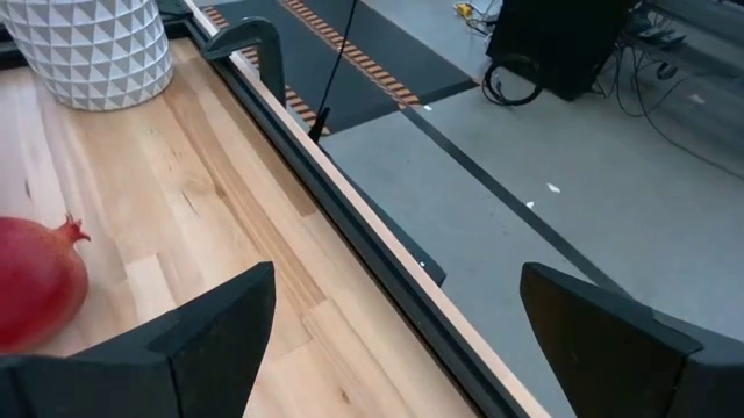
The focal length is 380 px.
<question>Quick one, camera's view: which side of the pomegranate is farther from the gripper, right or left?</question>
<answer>left</answer>
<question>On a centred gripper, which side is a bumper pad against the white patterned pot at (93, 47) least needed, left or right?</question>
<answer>right</answer>
